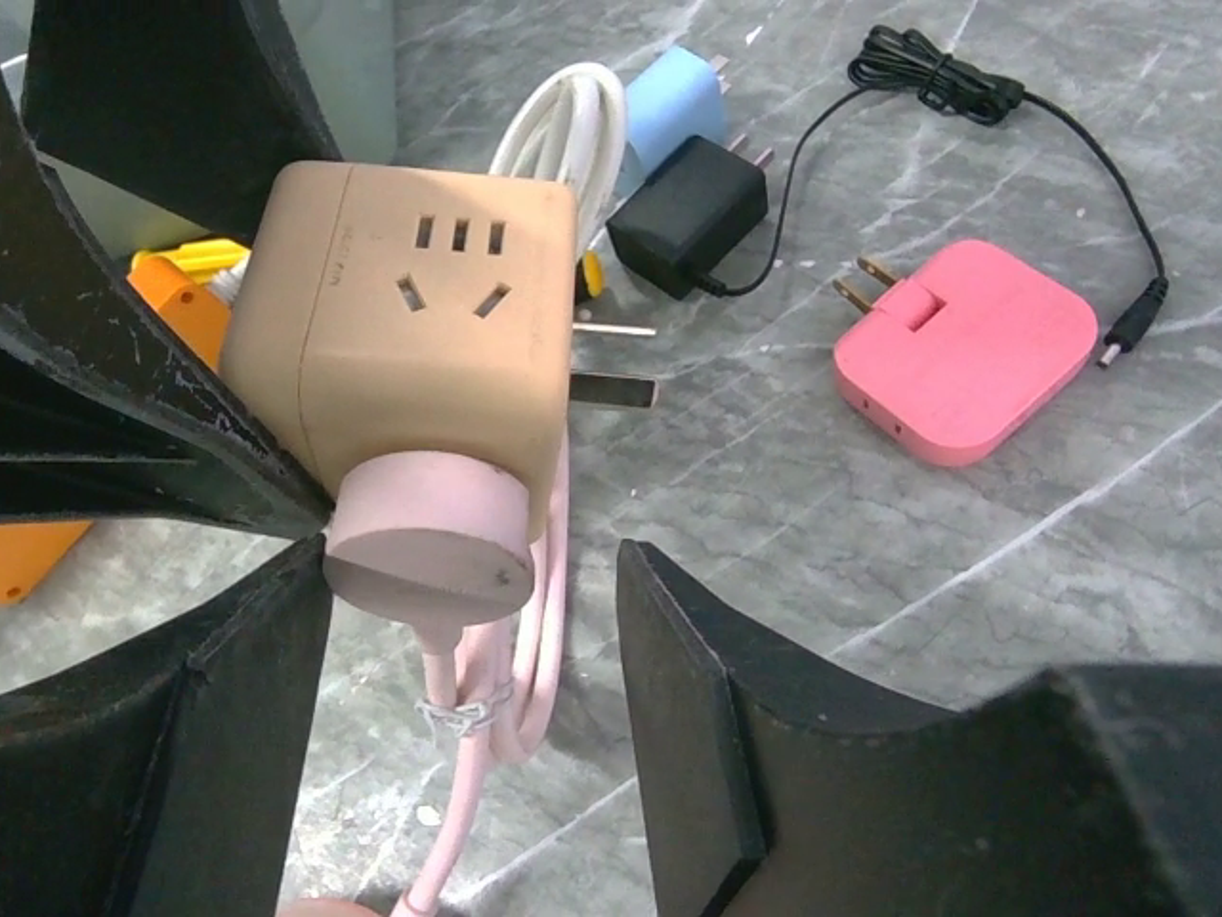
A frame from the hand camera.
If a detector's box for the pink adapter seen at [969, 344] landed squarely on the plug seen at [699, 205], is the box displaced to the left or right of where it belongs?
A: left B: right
A
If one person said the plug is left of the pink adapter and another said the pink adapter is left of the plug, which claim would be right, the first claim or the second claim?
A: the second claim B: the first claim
B
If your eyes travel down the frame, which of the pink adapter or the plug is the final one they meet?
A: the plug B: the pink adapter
B
